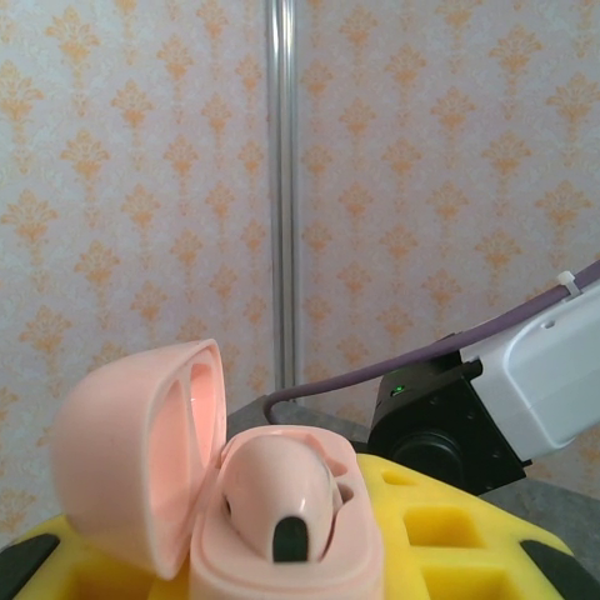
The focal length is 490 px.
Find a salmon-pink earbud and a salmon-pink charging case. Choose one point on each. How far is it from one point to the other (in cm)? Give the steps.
Salmon-pink earbud: at (279, 486), depth ≈ 6.0 cm
Salmon-pink charging case: at (140, 455), depth ≈ 5.3 cm
Difference in the image plane ≈ 1.6 cm
Depth difference = 6.0 - 5.3 = 0.7 cm
Distance = sqrt(difference in the image plane^2 + depth difference^2) = sqrt(1.6^2 + 0.7^2) = 1.7 cm
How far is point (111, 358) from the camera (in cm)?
61.3
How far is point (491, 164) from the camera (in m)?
0.64
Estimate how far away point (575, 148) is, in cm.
57.8
